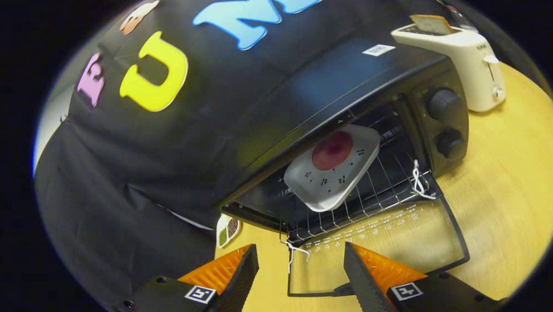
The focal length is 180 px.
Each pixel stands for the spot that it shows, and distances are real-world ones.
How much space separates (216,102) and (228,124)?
0.105m

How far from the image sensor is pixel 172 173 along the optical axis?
74.9 centimetres

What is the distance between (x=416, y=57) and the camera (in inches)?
3.55

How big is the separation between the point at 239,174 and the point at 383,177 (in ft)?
0.656

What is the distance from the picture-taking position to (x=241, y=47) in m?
0.448

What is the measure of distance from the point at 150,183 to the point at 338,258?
889 millimetres

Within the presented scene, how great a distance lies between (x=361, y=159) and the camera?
0.761ft

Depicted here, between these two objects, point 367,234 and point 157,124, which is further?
point 157,124

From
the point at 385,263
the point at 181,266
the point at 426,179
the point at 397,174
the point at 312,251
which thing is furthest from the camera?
the point at 181,266

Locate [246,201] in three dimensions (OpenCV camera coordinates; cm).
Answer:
(-4.5, 7.5, 25.7)

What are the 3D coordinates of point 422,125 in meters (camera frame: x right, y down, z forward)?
(0.132, -0.037, 0.124)

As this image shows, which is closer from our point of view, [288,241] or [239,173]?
[239,173]

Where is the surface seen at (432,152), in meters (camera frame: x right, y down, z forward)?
(0.173, -0.010, 0.146)

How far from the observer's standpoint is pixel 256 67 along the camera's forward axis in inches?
19.39

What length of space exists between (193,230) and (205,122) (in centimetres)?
55.7

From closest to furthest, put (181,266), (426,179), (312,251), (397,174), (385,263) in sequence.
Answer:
(385,263)
(426,179)
(397,174)
(312,251)
(181,266)

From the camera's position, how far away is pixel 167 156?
2.254 feet

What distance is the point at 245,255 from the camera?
115 mm

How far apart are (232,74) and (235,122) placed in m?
0.197

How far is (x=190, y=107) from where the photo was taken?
22.29 inches

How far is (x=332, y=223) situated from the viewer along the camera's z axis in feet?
0.801

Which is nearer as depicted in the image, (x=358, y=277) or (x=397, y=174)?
(x=358, y=277)

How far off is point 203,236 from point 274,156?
79.4cm
